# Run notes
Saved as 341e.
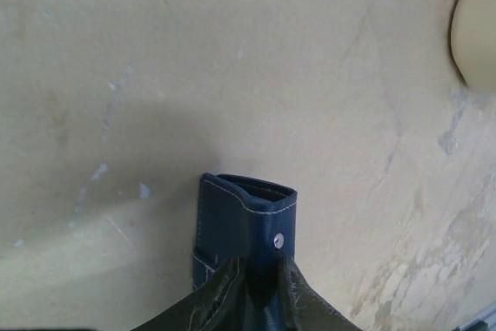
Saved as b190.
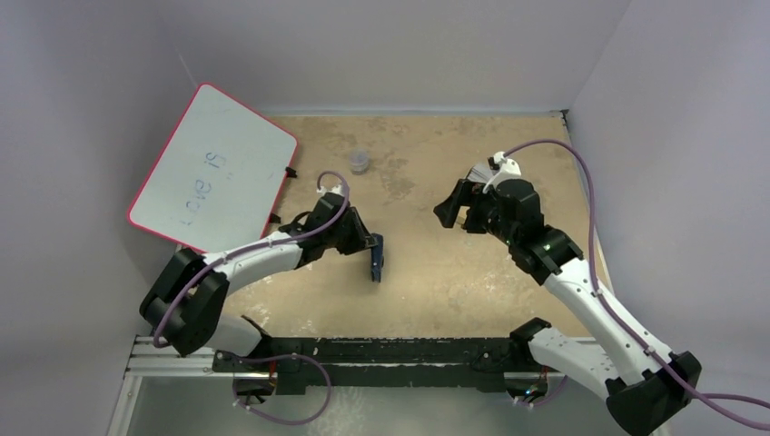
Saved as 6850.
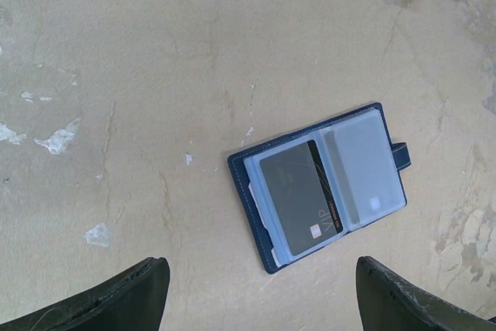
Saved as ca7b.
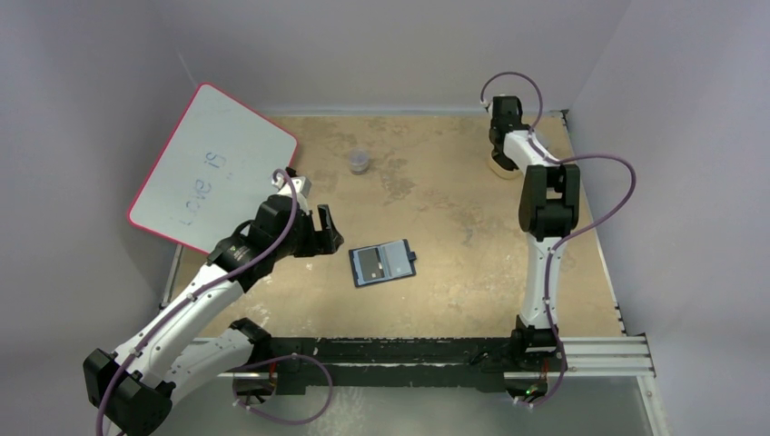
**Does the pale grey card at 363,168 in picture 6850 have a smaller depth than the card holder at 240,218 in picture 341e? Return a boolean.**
False

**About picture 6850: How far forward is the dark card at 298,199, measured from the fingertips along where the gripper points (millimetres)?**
130 millimetres.

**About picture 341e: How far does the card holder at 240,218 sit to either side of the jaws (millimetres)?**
7 millimetres left.

